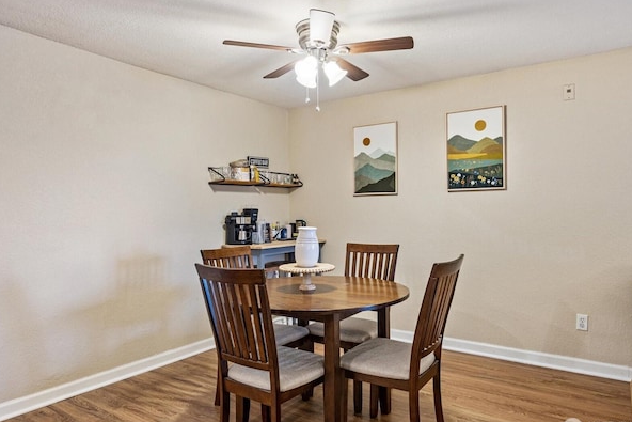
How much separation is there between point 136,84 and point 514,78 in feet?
9.69

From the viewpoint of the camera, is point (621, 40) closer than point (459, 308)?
Yes

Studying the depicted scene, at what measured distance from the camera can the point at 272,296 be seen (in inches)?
89.1

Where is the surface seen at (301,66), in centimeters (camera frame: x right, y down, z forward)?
(-8, -82, 236)

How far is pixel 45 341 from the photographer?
2661 mm

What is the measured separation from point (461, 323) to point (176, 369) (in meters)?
2.38

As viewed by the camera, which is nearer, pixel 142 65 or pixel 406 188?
pixel 142 65

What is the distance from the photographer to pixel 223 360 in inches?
79.6

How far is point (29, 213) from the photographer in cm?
260

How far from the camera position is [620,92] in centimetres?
290

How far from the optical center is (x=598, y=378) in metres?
2.92

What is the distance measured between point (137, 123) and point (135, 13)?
3.37ft

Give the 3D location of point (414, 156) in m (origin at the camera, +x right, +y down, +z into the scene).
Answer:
(0.90, -0.50, 3.79)

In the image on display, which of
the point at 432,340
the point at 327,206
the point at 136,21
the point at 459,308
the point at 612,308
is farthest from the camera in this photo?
the point at 327,206

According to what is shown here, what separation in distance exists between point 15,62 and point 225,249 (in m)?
1.71

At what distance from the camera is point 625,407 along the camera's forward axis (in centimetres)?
247

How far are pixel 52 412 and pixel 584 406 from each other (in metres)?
3.24

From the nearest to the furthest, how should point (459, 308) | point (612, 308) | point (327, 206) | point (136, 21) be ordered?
point (136, 21) < point (612, 308) < point (459, 308) < point (327, 206)

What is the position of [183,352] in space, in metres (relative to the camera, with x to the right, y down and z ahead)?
(-1.12, 1.18, 3.48)

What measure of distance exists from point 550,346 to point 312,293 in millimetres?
2083

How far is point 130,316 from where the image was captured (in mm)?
3147

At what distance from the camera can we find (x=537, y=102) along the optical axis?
3195 millimetres

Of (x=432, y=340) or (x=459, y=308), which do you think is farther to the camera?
(x=459, y=308)
